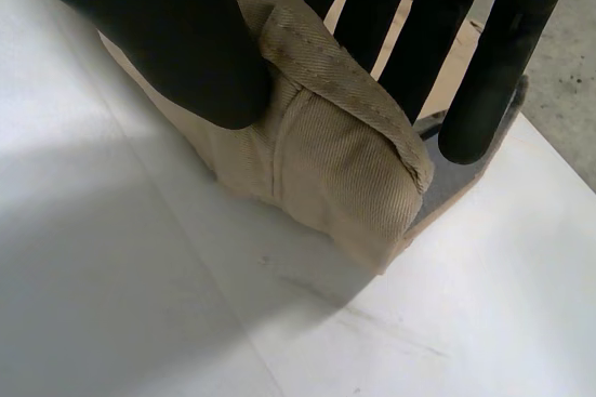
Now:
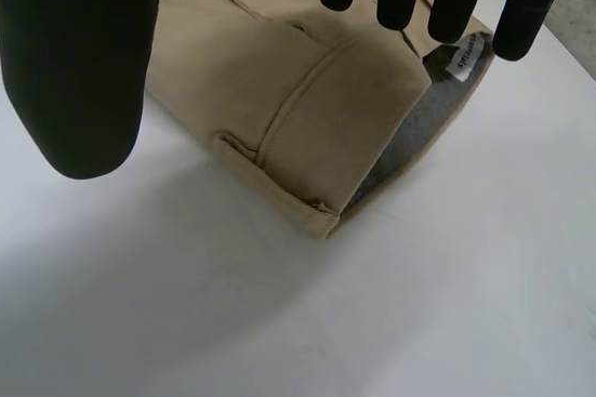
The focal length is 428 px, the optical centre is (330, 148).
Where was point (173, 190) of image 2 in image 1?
[171, 358]
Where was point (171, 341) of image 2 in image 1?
out of view
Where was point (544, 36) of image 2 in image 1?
[520, 118]
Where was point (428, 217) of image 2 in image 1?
[476, 349]
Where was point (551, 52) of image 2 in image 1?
[529, 135]
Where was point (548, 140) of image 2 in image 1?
[554, 232]
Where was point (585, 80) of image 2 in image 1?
[561, 163]
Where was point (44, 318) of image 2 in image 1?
out of view
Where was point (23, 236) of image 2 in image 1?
out of view
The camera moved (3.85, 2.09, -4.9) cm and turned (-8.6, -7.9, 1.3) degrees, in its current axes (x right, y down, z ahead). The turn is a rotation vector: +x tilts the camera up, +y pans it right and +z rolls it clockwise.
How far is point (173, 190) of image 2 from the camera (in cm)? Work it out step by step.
Match in image 1: (171, 358)
Lens distortion: small
Without the rotation = (171, 358) rotated by (8.6, 7.9, -1.3) degrees = (246, 280)
Disparity in y = 280 - 190 = 90 px
Pixels from centre = 280 - 148 = 132 px
Depth = (focal length * move down - pixels from centre * move ahead) / disparity = (428 * 2.09 - 132 * (-4.9)) / 90 = (894.52 - (-646.8)) / 90 = 1541.32 / 90 = 17.1 cm
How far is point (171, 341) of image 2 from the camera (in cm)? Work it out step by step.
Match in image 1: out of view, so can't triangulate
Estimated depth ≈ 14.2 cm
